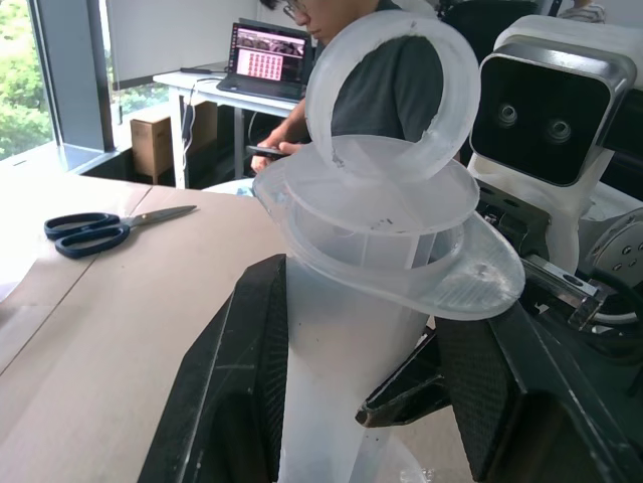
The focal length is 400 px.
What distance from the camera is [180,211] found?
0.496 m

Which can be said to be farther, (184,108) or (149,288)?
(184,108)

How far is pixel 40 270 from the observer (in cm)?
36.2

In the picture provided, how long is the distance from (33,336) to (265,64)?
4.611 feet

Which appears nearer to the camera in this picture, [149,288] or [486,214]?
[486,214]

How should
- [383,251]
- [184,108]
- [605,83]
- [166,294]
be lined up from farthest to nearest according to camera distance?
[184,108] → [166,294] → [605,83] → [383,251]

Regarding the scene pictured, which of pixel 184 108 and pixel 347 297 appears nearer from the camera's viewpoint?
pixel 347 297

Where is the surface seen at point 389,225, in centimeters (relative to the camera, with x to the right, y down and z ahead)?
(1.2, -0.3, 7.4)

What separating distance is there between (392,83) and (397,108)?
0.054 metres

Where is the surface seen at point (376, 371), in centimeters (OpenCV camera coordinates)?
(1.3, 3.0, 9.4)

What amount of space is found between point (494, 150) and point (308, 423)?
0.361 feet

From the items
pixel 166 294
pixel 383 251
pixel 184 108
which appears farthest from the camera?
pixel 184 108

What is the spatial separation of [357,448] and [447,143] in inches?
3.29

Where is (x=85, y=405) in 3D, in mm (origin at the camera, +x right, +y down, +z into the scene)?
(-156, 107, 261)

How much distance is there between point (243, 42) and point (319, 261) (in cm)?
158.6

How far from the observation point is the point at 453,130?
0.093 metres

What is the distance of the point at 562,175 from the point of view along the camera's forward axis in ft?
0.424

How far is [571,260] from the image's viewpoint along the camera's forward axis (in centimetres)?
14.8

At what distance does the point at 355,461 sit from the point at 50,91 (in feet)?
4.930

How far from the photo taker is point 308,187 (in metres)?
0.081

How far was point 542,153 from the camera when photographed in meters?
0.130

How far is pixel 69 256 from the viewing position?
38.2 cm

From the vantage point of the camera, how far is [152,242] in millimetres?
433
